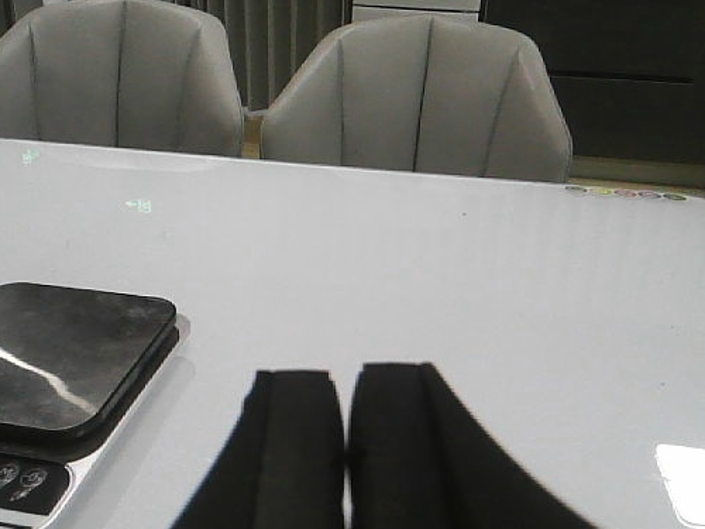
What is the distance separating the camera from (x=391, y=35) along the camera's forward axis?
1.135 m

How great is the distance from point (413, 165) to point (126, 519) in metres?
0.899

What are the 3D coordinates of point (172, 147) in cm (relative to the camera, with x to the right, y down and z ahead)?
(-30.7, -20.0, 116.9)

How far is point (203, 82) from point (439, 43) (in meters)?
0.391

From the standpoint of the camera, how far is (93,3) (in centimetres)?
116.9

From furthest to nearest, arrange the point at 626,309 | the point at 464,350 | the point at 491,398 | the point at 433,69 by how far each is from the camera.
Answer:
the point at 433,69, the point at 626,309, the point at 464,350, the point at 491,398

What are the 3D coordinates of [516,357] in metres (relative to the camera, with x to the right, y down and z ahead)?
(0.116, 0.066, 0.502)

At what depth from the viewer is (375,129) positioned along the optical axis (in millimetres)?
1149

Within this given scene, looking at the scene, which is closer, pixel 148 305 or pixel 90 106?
pixel 148 305

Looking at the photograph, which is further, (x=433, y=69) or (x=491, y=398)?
(x=433, y=69)

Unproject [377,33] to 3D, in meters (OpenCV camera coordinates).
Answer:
(0.041, -0.383, 1.136)

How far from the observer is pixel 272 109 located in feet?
3.570

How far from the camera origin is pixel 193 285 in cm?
57.3

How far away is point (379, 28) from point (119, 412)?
2.997 feet

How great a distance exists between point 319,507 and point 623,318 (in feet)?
1.731

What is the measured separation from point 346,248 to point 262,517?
578mm

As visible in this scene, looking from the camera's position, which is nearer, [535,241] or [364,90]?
[535,241]

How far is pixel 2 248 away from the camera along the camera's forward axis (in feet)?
2.038

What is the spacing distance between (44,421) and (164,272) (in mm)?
250

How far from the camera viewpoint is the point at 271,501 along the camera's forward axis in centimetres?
8.3

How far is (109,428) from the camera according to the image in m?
0.365

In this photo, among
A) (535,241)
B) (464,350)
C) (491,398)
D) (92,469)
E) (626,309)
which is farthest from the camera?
(535,241)

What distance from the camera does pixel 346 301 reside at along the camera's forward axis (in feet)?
1.851
